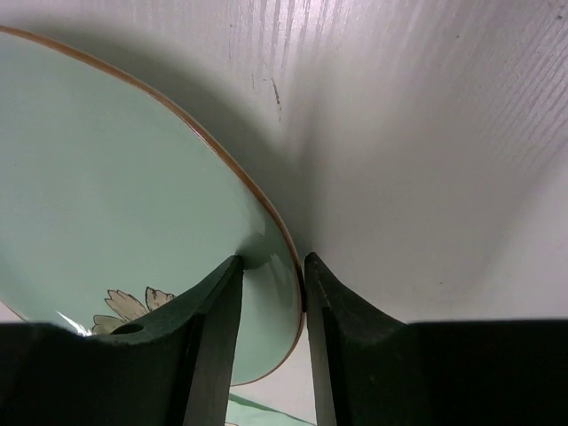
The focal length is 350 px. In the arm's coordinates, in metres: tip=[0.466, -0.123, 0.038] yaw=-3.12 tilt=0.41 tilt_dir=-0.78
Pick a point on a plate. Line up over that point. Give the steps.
Plate: pixel (125, 204)
Where the gripper would land: (273, 260)
Error right in the picture: about -0.068 m
Error up in the picture: about 0.018 m
Picture right, in the arm's axes = (cos(yaw), sin(yaw)) = (cos(-3.12), sin(-3.12)) = (-1.000, -0.022)
Picture up, in the arm's axes = (-sin(yaw), cos(yaw)) = (0.022, -1.000)
Move = error right * picture right + error up * picture up = -0.068 * (-1.000, -0.022) + 0.018 * (0.022, -1.000) = (0.068, -0.017) m
Target = tip + move = (0.466, -0.123) + (0.068, -0.017) = (0.534, -0.140) m
Length of the move = sqrt(0.068^2 + (-0.017)^2) = 0.070 m
Lined up already (within 0.02 m)? 0.070 >= 0.02, so no
